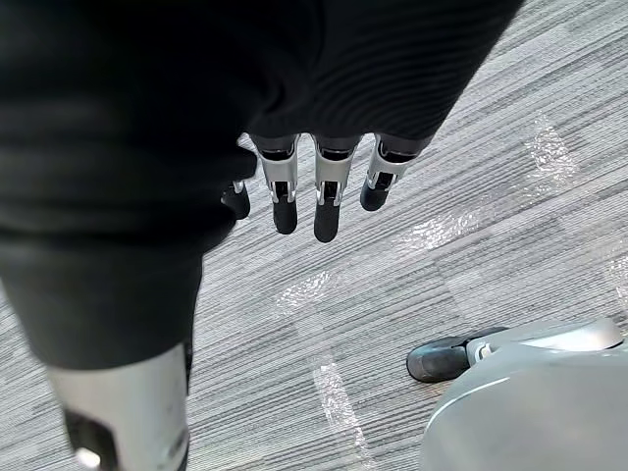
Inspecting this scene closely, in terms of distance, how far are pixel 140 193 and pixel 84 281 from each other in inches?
0.61

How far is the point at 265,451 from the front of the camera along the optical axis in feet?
1.92

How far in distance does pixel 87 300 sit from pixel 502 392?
0.20 metres

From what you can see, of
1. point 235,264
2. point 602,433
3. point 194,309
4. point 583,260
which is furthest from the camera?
point 235,264

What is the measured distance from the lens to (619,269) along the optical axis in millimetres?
455

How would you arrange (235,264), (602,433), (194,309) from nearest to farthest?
(194,309)
(602,433)
(235,264)

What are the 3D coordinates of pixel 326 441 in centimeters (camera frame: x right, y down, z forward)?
(3.7, 36.0, 55.2)

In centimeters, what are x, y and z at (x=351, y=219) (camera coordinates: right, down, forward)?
(9.3, -5.9, 60.6)

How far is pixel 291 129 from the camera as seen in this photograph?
3.03 inches

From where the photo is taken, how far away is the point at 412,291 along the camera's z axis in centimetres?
54.6

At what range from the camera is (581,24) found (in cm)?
53.2

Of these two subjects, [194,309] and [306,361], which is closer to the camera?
[194,309]

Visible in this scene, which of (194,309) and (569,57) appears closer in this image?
(194,309)

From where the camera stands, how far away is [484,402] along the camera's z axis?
0.17m

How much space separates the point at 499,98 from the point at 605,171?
8.55 inches

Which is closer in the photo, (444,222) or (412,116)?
(412,116)

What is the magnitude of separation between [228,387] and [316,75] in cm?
68.7

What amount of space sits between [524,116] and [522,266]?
10.96 inches

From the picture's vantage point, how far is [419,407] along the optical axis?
20.05 inches

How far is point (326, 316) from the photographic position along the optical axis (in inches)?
23.15

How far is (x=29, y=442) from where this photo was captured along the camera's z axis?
0.82 metres

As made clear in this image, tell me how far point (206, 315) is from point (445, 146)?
0.62 m

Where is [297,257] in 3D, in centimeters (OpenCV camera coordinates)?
(-1.8, 2.0, 62.8)
